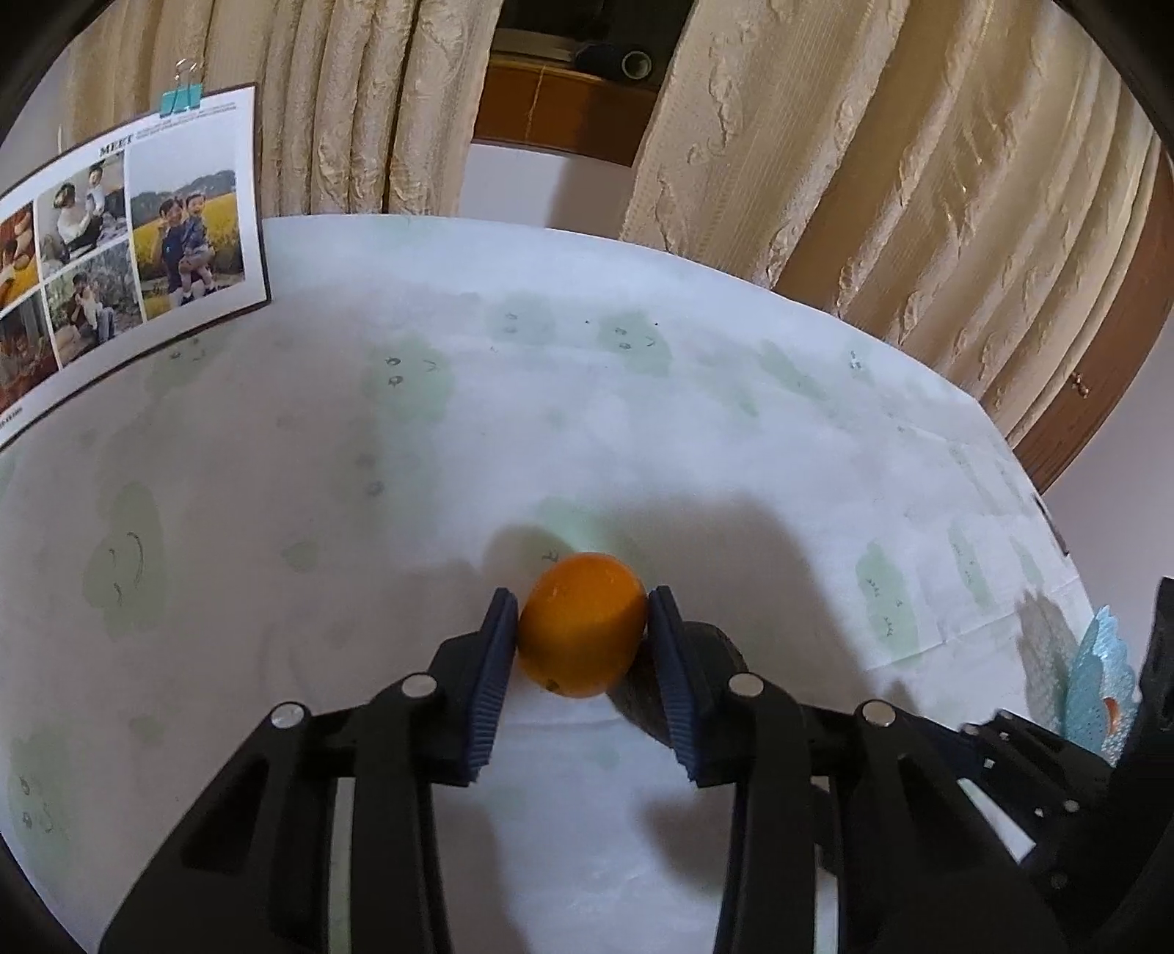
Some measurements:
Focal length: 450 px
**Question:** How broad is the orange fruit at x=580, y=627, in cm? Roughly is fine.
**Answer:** 3 cm.

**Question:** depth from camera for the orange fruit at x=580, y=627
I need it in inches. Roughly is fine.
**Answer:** 4 in.

